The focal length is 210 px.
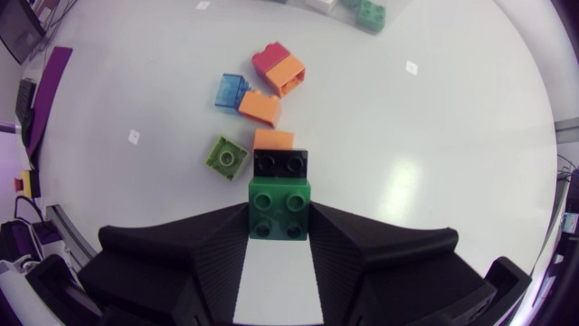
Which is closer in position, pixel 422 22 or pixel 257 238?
pixel 257 238

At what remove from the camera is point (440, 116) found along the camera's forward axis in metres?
0.187

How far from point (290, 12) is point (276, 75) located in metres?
0.110

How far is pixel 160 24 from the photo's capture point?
0.218 m

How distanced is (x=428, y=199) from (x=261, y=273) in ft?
0.652

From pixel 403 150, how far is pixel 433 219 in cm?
9.3

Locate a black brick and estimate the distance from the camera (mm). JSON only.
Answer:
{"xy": [280, 164], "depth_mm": 108}

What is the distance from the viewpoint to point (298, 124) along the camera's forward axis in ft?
0.644

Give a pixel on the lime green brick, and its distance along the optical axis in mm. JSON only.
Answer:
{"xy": [226, 155], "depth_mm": 183}

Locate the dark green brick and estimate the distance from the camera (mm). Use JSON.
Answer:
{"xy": [280, 211], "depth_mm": 94}

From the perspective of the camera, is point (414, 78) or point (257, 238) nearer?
point (257, 238)

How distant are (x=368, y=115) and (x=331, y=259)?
6.51 inches

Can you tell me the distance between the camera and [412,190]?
0.607ft

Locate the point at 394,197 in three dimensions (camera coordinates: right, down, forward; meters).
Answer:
(0.117, 0.047, 0.186)

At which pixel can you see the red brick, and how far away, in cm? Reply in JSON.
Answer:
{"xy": [270, 60], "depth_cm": 17.0}

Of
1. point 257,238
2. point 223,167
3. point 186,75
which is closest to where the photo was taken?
point 257,238

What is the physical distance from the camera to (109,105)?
0.704 feet

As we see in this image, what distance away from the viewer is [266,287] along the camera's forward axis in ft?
0.616

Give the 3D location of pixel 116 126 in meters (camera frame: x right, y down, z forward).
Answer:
(-0.223, -0.035, 0.211)

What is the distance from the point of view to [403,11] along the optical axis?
19.8cm

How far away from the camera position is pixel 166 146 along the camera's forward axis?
0.668 feet

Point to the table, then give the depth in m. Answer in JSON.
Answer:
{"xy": [434, 135], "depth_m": 0.187}
